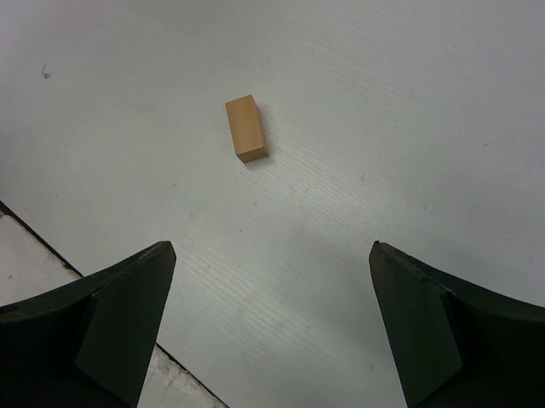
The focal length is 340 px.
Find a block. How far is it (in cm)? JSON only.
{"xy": [243, 110], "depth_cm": 28.4}
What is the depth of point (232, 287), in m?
0.283
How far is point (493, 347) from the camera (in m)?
0.064
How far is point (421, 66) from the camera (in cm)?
28.3
